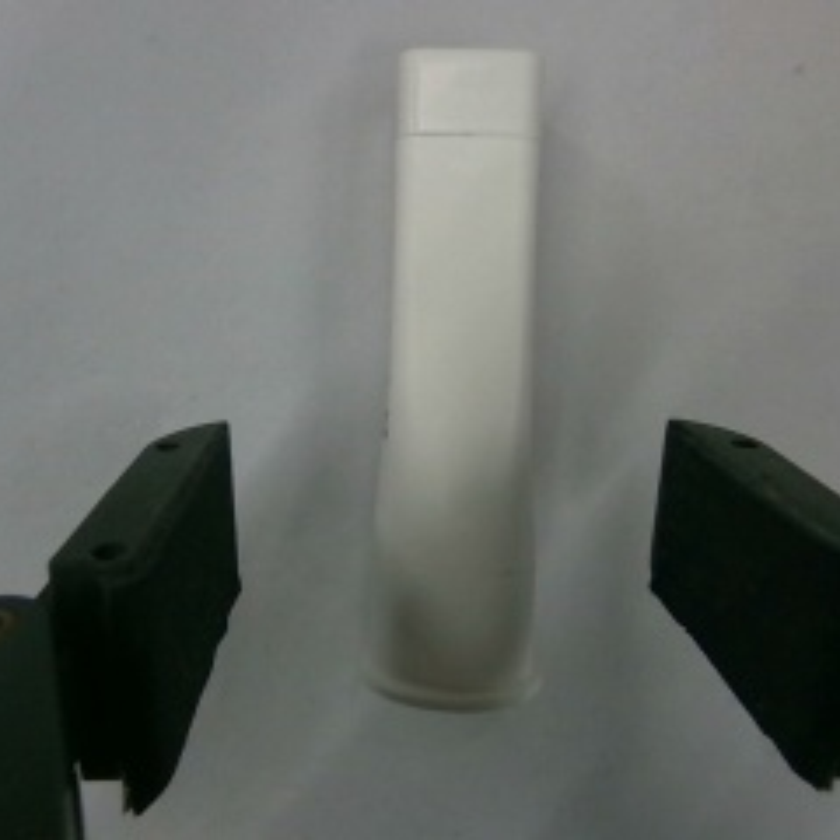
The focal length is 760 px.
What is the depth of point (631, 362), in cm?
13.2
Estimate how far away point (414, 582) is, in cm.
11.3
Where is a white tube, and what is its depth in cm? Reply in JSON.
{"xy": [460, 376], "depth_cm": 11.3}
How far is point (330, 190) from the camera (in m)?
0.131
